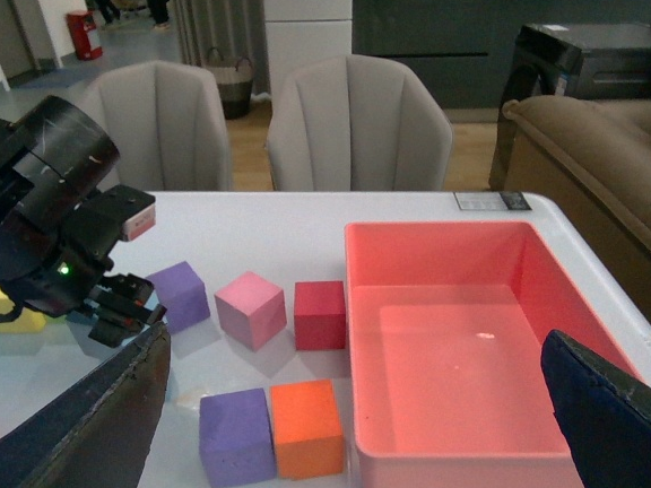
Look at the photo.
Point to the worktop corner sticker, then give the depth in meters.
(x=487, y=201), 0.872 metres
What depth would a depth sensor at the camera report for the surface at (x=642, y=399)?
0.077 metres
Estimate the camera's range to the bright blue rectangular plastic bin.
no bright blue rectangular plastic bin visible
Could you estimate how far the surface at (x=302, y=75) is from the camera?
1.061 metres
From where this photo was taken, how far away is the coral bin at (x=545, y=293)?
0.545 metres
